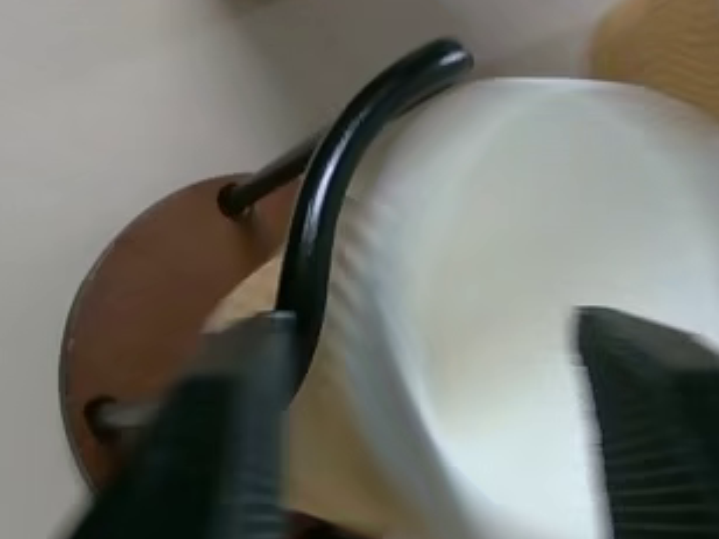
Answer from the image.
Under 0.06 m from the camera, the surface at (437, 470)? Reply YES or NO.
NO
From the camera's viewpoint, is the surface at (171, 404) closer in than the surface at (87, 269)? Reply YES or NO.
YES
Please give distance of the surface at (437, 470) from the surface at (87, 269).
roughly 0.133 m
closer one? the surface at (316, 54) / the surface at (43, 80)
the surface at (43, 80)
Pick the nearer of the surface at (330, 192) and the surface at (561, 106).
the surface at (330, 192)
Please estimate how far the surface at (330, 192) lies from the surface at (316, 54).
roughly 0.162 m
